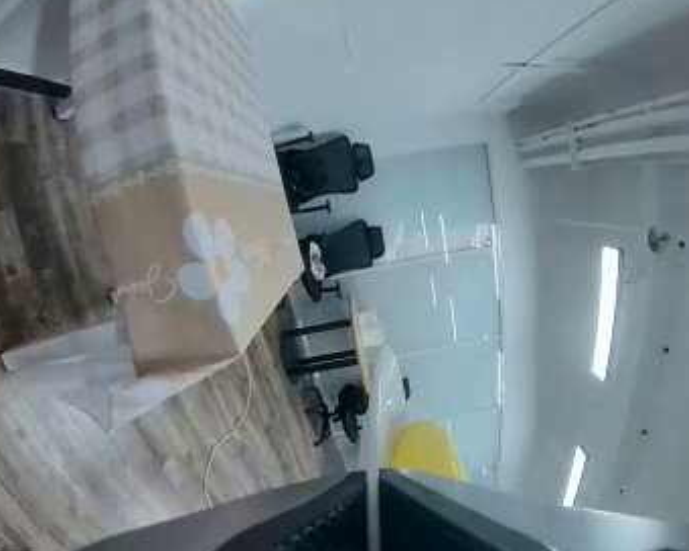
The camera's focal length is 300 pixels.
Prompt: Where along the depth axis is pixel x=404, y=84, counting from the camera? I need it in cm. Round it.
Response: 186 centimetres

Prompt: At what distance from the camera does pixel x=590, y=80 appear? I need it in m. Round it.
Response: 1.74 metres

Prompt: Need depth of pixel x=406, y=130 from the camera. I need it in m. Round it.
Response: 2.91 metres

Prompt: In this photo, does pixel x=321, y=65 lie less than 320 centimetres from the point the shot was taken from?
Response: yep

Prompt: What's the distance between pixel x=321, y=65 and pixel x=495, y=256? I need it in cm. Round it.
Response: 257 centimetres

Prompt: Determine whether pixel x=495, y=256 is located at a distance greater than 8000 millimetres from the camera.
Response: nope

